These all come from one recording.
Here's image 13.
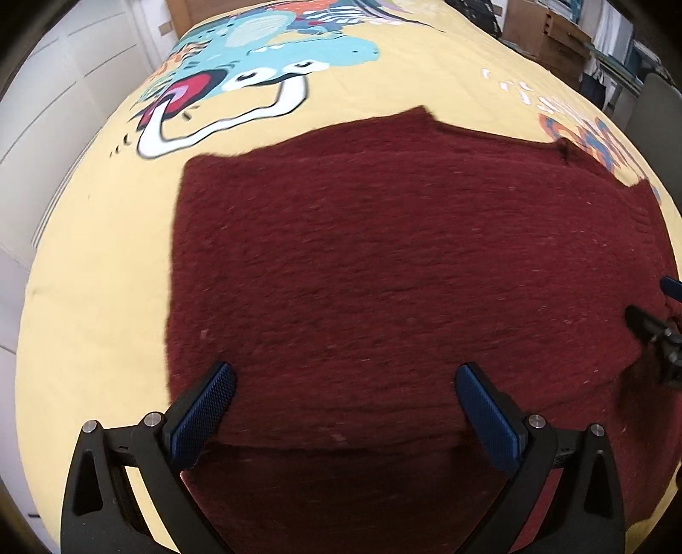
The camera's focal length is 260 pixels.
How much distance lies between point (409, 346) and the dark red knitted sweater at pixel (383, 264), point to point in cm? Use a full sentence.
Between point (409, 346) and the dark red knitted sweater at pixel (383, 264), the distance is 3.9 cm.

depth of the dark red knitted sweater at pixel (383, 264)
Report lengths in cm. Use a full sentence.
The depth of the dark red knitted sweater at pixel (383, 264) is 11.9 cm.

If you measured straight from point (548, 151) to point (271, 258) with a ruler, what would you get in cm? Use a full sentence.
Measured in 3D, the distance from point (548, 151) to point (271, 258) is 26.7 cm.

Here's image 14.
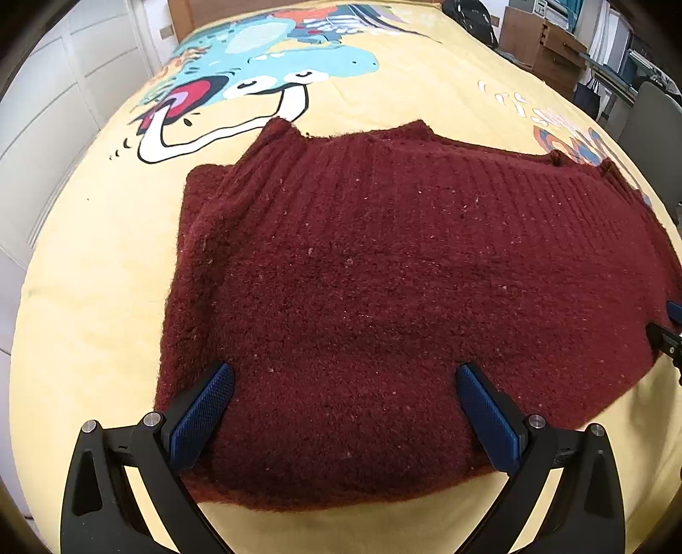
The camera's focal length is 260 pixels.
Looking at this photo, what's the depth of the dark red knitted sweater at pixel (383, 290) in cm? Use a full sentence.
Along the camera's viewing axis, the dark red knitted sweater at pixel (383, 290) is 11.1 cm out.

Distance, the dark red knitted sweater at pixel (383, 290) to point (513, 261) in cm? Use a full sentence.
In the real scene, the dark red knitted sweater at pixel (383, 290) and point (513, 261) are separated by 7.3 cm, point to point.

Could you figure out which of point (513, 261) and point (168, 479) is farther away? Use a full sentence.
As for point (513, 261) and point (168, 479), the farther away is point (513, 261).

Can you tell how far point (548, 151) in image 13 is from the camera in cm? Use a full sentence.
From the lens, point (548, 151) in image 13 is about 17.2 cm away.

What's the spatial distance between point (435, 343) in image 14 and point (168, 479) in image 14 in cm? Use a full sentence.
The estimated distance from point (168, 479) in image 14 to point (435, 343) in image 14 is 10.5 cm.

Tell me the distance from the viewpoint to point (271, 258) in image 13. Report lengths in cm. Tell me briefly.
Point (271, 258) in image 13 is at a depth of 12.2 cm.

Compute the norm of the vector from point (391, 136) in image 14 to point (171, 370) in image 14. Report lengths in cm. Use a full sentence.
The distance of point (391, 136) in image 14 from point (171, 370) in image 14 is about 20.3 cm.

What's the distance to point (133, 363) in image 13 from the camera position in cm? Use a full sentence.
Point (133, 363) in image 13 lies at roughly 12.4 cm from the camera.

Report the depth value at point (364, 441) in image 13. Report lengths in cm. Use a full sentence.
In camera coordinates, point (364, 441) in image 13 has a depth of 9.2 cm.

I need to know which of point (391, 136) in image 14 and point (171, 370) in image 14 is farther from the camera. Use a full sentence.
Of point (391, 136) in image 14 and point (171, 370) in image 14, the camera is farther from point (391, 136) in image 14.

